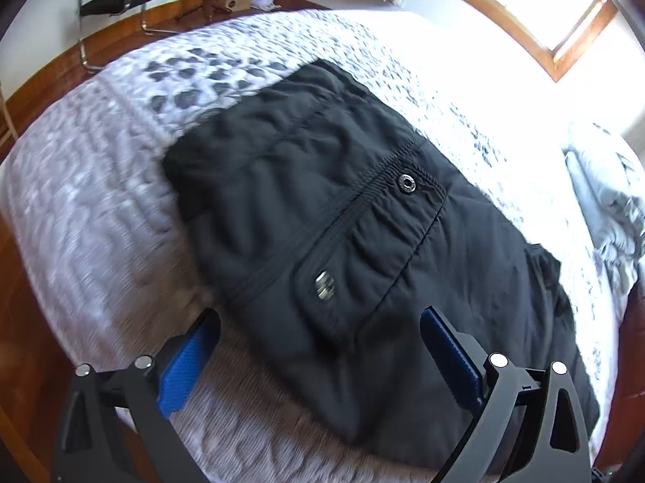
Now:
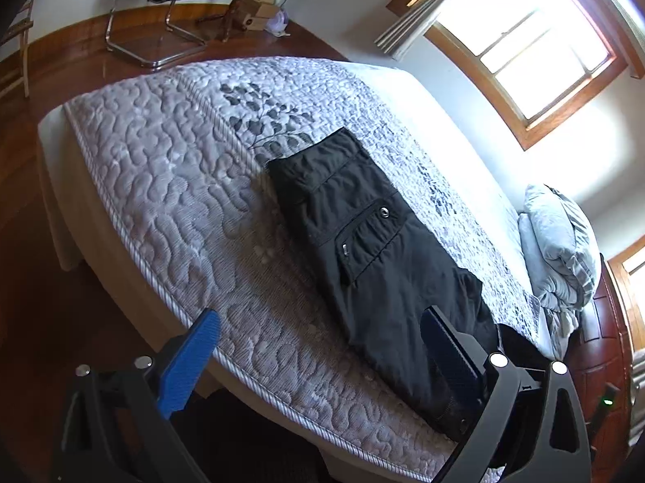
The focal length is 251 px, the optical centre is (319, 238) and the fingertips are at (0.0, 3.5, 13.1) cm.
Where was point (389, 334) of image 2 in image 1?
[427, 408]
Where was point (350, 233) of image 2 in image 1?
[341, 240]
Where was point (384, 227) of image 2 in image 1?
[411, 213]
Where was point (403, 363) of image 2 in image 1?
[449, 438]
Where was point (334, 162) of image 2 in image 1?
[292, 110]
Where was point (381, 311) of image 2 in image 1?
[409, 377]
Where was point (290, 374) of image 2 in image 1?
[261, 474]
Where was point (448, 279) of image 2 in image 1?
[521, 272]
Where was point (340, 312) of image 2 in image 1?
[322, 409]
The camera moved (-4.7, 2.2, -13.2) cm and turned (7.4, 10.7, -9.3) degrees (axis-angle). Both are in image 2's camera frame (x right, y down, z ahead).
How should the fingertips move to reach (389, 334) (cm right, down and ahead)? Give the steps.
In image 1: (427, 408)
Lens distortion: too large to triangulate
Depth ≈ 23.4 cm
Right of the camera ≈ 7.1 cm
Down from the camera ≈ 9.8 cm
From the fingertips = (right, down, depth) - fingertips = (7.1, 9.8, 23.4) - (0.0, 3.5, 13.1) = (7.1, 6.3, 10.3) cm
Is that point where the fingertips would close? no
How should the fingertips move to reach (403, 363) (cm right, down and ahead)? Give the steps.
In image 1: (449, 438)
Lens distortion: too large to triangulate
Depth ≈ 23.3 cm
Right of the camera ≈ 8.9 cm
Down from the camera ≈ 13.4 cm
From the fingertips = (right, down, depth) - fingertips = (8.9, 13.4, 23.3) - (0.0, 3.5, 13.1) = (8.9, 9.9, 10.2) cm
Is that point where the fingertips would close? no
